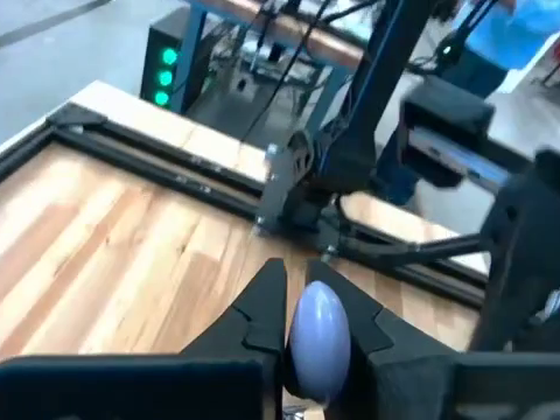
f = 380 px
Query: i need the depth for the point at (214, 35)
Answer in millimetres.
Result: around 1858 millimetres
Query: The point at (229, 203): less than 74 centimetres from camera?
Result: yes
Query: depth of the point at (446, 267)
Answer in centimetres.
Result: around 59.7 centimetres
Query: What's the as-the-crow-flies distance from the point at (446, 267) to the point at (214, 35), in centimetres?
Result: around 168.5 centimetres
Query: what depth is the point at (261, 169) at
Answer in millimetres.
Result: around 630 millimetres
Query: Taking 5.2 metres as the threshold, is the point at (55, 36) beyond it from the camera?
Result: no
